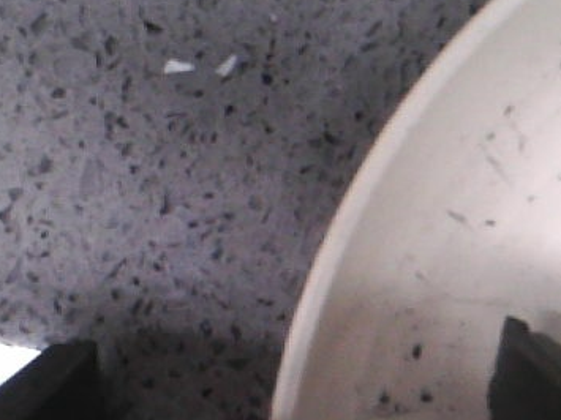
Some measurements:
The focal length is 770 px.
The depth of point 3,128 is 12.9 centimeters.
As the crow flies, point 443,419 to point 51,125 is 8.1 centimeters.
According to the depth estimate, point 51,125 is 12.9 centimeters from the camera.
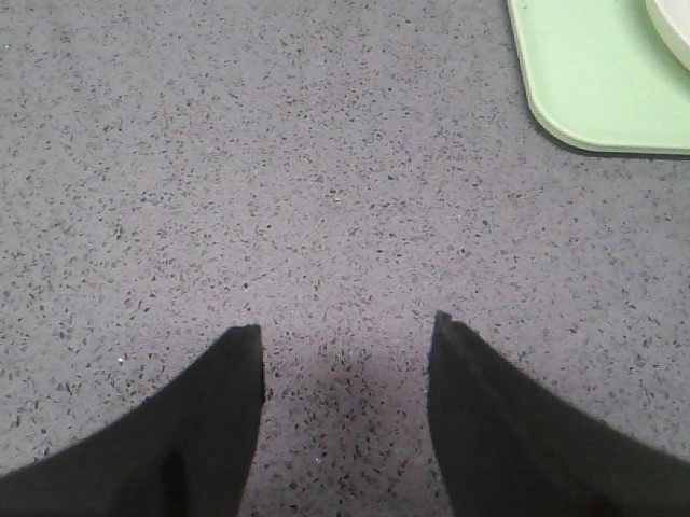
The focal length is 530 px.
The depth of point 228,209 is 25.8 centimeters.
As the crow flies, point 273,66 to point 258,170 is 7.2 centimeters.
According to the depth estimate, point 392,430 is 21.7 centimeters from the camera.
